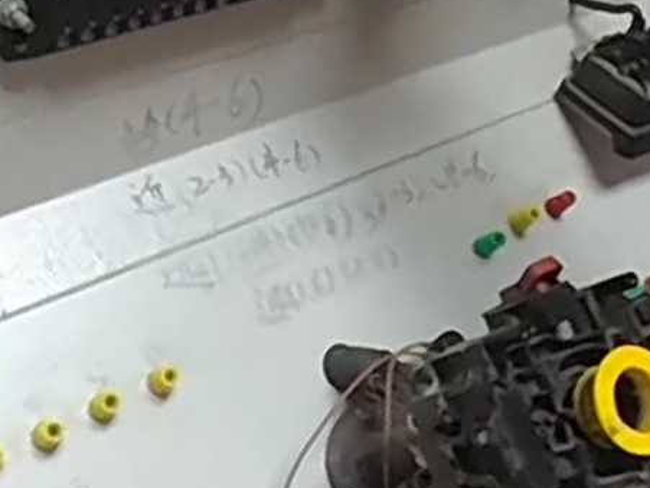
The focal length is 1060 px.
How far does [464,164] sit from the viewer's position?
699mm

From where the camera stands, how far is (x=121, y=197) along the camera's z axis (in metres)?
0.593

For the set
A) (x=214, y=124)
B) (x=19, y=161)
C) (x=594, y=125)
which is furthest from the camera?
(x=594, y=125)

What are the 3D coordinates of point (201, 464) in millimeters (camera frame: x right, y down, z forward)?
(-66, 117, 556)

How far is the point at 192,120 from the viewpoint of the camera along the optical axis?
606mm

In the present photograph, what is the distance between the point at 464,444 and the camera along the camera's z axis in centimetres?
42.1

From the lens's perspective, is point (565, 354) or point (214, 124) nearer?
point (565, 354)

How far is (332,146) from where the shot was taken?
0.657m

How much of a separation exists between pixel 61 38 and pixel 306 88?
179 mm

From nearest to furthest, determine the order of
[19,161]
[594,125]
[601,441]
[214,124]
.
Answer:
[601,441], [19,161], [214,124], [594,125]

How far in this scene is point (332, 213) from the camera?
2.101 ft

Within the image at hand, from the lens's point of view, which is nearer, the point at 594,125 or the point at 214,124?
the point at 214,124

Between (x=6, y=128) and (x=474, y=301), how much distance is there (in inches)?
11.88

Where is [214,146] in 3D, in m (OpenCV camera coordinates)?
(-0.063, -0.056, 0.621)

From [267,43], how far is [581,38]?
0.922 feet

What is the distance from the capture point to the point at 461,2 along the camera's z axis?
739mm

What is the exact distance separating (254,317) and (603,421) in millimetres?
232

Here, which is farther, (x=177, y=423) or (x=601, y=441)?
(x=177, y=423)

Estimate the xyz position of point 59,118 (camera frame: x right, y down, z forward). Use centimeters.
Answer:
(-13.3, -6.2, 54.8)

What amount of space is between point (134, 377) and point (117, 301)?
0.042 metres

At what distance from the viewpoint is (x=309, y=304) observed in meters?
0.612

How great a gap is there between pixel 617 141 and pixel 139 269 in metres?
0.337

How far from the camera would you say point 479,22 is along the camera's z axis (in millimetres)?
754
